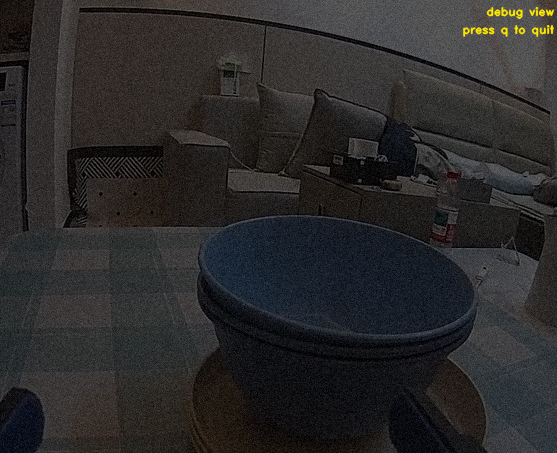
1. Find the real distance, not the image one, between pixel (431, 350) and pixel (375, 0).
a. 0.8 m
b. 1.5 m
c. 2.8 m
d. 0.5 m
c
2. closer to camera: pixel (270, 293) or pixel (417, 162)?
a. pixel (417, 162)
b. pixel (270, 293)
b
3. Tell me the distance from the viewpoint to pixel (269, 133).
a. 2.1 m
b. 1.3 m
a
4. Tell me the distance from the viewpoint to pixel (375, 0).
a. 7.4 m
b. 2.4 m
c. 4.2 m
b
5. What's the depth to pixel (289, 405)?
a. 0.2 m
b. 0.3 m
a
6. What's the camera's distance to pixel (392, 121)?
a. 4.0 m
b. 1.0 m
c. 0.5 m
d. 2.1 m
d
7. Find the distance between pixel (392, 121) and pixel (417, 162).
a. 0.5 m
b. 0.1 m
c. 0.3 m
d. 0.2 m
c
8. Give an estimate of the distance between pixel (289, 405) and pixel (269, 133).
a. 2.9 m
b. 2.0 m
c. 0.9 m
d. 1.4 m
b
